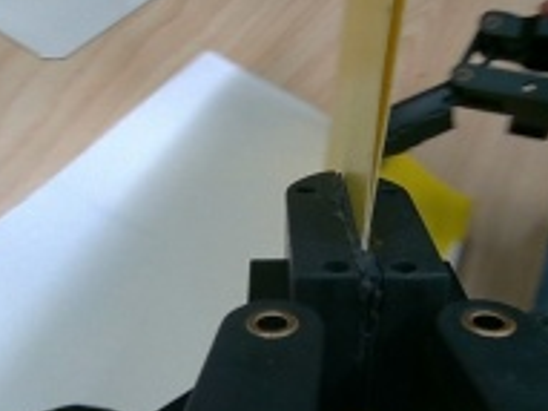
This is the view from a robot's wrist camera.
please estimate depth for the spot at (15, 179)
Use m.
0.249 metres
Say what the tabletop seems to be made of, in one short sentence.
The tabletop seems to be made of light wood or a wood-look laminate.
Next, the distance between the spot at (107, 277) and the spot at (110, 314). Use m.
0.016 metres
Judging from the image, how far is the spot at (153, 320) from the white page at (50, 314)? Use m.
0.036 metres
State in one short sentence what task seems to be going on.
A gripper is holding a thin, flat item upright over a table, perhaps to move or place it.
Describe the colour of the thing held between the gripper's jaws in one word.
Yellow
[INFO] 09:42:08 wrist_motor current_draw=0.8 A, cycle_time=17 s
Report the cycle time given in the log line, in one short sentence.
The logged cycle time is 17 s.
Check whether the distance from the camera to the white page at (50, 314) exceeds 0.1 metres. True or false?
true
